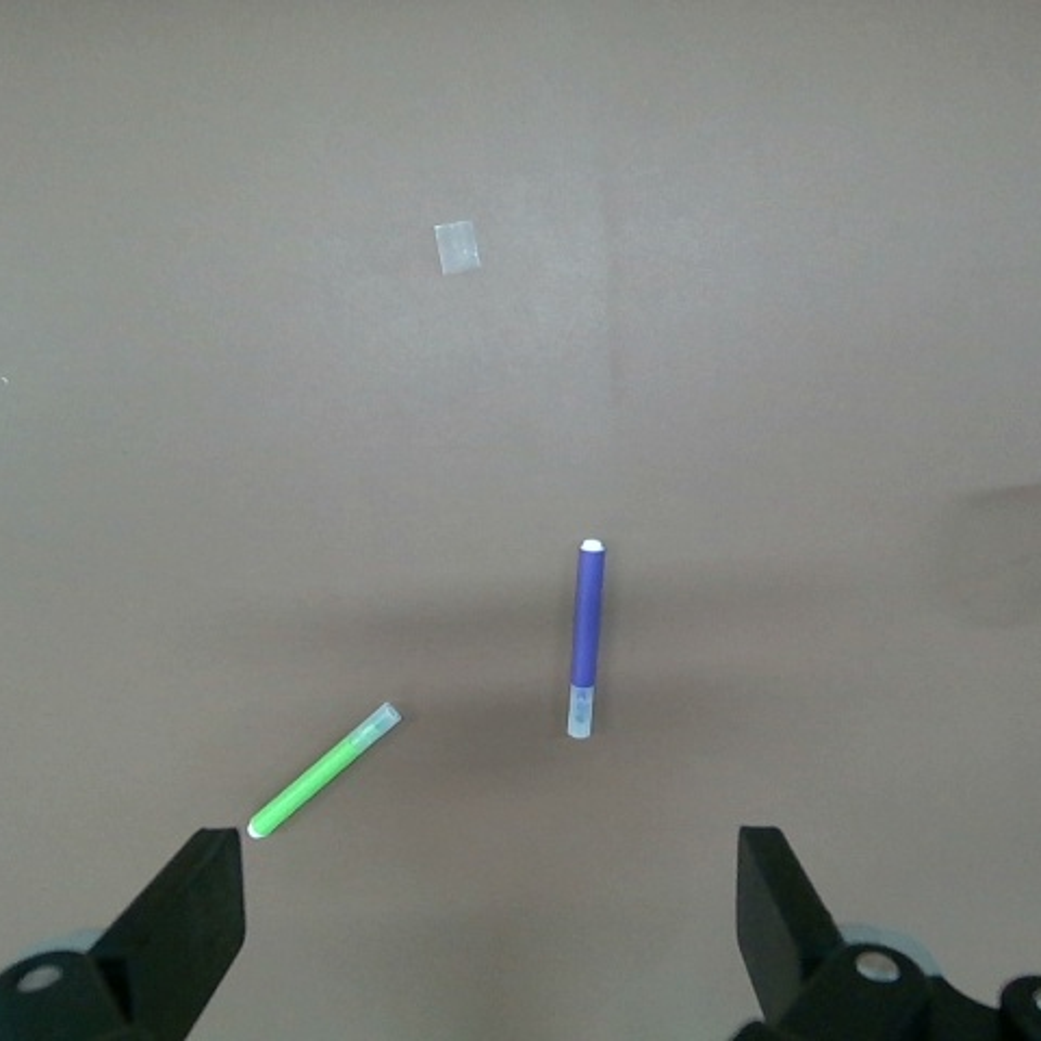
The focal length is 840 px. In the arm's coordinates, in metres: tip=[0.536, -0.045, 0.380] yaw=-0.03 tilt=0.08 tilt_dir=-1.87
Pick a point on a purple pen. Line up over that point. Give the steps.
Purple pen: pixel (586, 638)
Where the gripper would land: (541, 528)
Gap right in the image ≈ 0.029 m
Gap up in the image ≈ -0.071 m
Image right, in the arm's axes = (cos(yaw), sin(yaw)) = (cos(-0.03), sin(-0.03)) = (1.000, -0.030)
Image up, in the arm's axes = (-sin(yaw), cos(yaw)) = (0.030, 1.000)
Move = gap right × image right + gap up × image up = 0.029 × (1.000, -0.030) + (-0.071) × (0.030, 1.000) = (0.027, -0.072) m
Goal = tip + move = (0.536, -0.045) + (0.027, -0.072) = (0.563, -0.117) m
Length of the move = √(0.027² + (-0.072)²) = 0.077 m
Lined up before moving (within 0.02 m)? 0.077 ≥ 0.02, so no
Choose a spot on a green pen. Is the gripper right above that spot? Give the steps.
Green pen: pixel (322, 773)
Where the gripper would land: (541, 528)
Gap right in the image ≈ -0.149 m
Gap up in the image ≈ -0.162 m
Image right, in the arm's axes = (cos(yaw), sin(yaw)) = (cos(-0.03), sin(-0.03)) = (1.000, -0.030)
Image up, in the arm's axes = (-sin(yaw), cos(yaw)) = (0.030, 1.000)
Move = gap right × image right + gap up × image up = -0.149 × (1.000, -0.030) + (-0.162) × (0.030, 1.000) = (-0.154, -0.158) m
Goal = tip + move = (0.536, -0.045) + (-0.154, -0.158) = (0.382, -0.203) m
Length of the move = √((-0.154)² + (-0.158)²) = 0.221 m
Lined up (within 0.02 m)? 0.221 ≥ 0.02, so no
